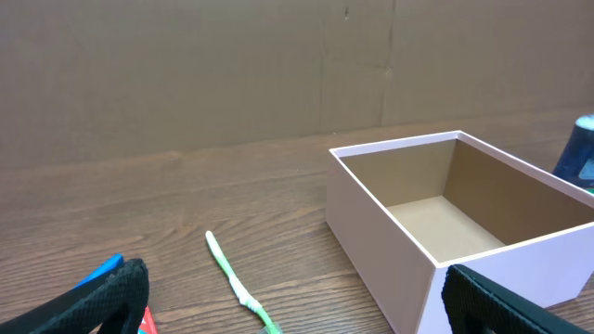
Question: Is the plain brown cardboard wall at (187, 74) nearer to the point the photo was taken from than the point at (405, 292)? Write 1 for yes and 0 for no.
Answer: 0

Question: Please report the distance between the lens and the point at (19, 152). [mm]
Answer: 519

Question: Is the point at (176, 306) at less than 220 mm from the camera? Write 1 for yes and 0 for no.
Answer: 0

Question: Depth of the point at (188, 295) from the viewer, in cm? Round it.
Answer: 29

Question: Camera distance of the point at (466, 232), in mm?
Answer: 370

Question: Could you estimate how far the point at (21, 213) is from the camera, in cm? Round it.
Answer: 42

